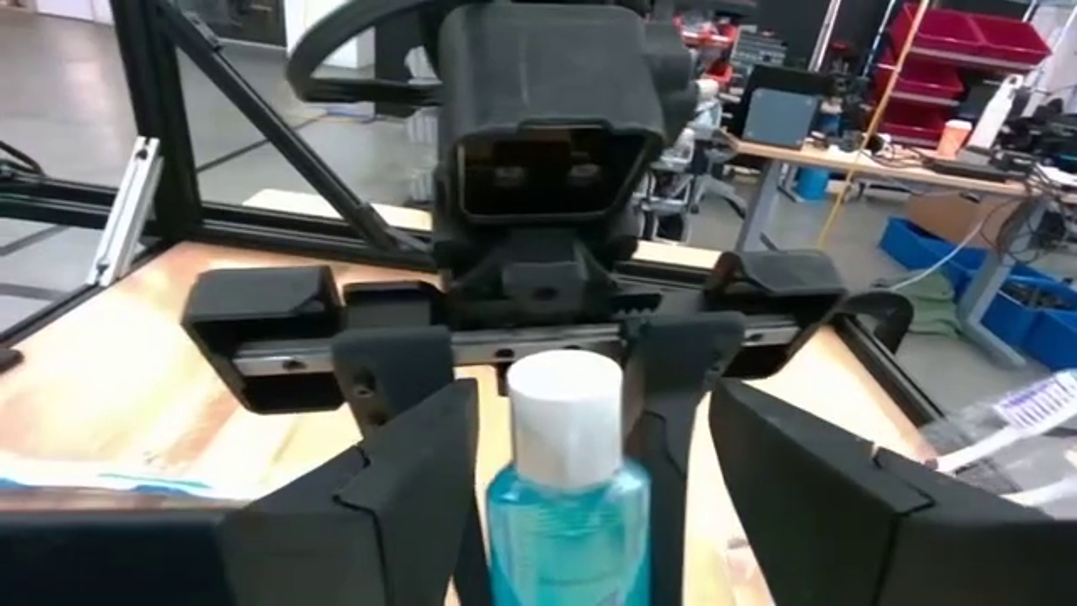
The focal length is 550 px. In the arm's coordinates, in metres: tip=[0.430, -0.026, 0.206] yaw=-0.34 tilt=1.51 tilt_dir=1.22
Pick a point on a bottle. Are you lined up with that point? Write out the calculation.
Bottle: at (564, 490)
Spot straight below the gripper: (593, 398)
Offset right in the image ≈ -0.005 m
Offset up in the image ≈ -0.015 m
Image right, in the arm's axes = (cos(yaw), sin(yaw)) = (cos(-0.34), sin(-0.34)) = (0.943, -0.333)
Image up, in the arm's axes = (-sin(yaw), cos(yaw)) = (0.333, 0.943)
Move = offset right * image right + offset up * image up = -0.005 * (0.943, -0.333) + (-0.015) * (0.333, 0.943) = (-0.010, -0.012) m
Target = tip + move = (0.430, -0.026) + (-0.010, -0.012) = (0.420, -0.038) m
Distance to move = sqrt((-0.010)^2 + (-0.012)^2) = 0.016 m
Lined up (within 0.02 m)? 0.016 < 0.02, so yes
